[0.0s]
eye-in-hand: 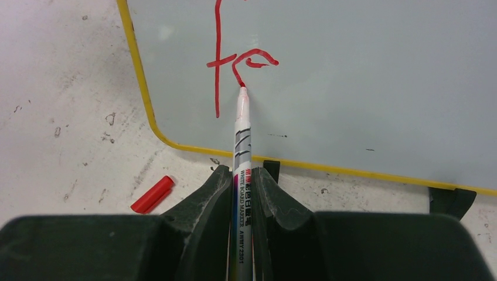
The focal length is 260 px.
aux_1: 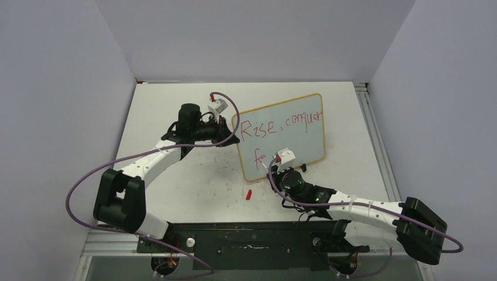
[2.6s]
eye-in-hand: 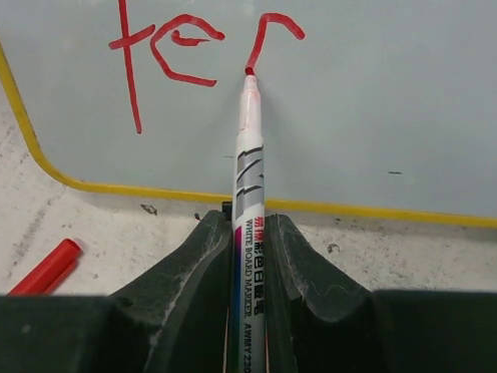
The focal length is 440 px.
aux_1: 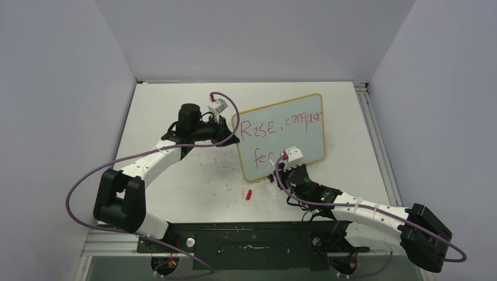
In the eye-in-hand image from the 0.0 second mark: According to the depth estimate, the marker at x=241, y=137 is 14 centimetres from the camera.
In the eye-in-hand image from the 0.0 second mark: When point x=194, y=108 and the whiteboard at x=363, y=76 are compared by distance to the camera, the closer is the whiteboard at x=363, y=76.
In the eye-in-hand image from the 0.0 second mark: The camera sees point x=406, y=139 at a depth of 17 centimetres.
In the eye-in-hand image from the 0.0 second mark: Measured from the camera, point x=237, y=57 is 16 centimetres away.
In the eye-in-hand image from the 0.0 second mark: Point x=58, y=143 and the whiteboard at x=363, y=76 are 29 centimetres apart.
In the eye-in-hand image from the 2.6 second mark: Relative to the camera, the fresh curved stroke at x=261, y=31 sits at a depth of 15 centimetres.
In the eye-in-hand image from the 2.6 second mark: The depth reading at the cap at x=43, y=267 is 23 centimetres.
